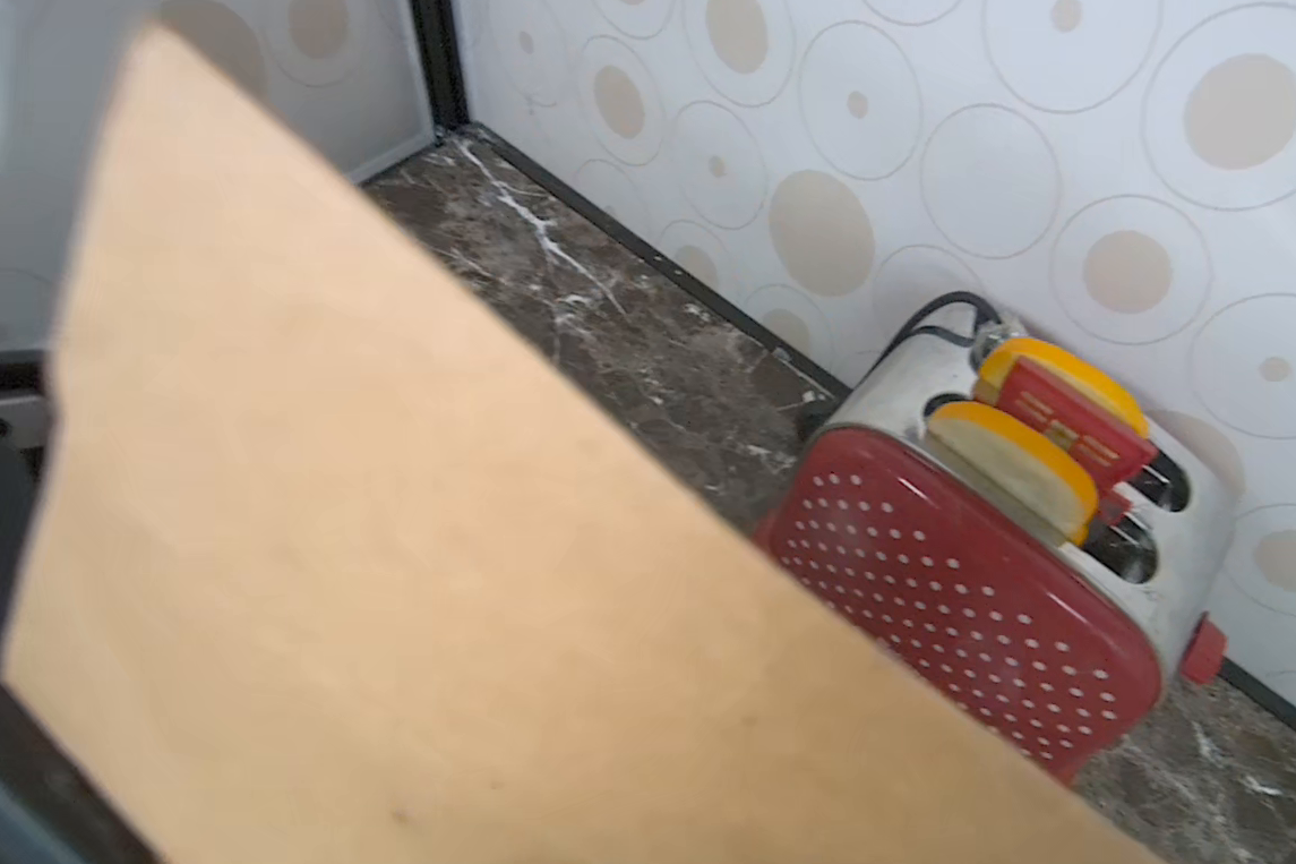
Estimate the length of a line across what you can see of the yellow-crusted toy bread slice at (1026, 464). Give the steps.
Physical span: about 9.4 cm
Edge pixels: (945, 404), (1093, 515)
Span in the image = sqrt((1093 - 945)^2 + (515 - 404)^2) = 185 px
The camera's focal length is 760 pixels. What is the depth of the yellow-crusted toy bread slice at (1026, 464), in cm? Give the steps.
Depth = focal length * physical span / span in the image = 760 * 9.4 / 185 = 38.6 cm
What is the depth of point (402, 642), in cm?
8.1
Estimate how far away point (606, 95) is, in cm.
69.7
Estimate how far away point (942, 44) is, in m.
0.502
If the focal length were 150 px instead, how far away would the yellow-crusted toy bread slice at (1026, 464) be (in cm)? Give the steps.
Depth = focal length * physical span / span in the image = 150 * 9.4 / 185 = 7.6 cm
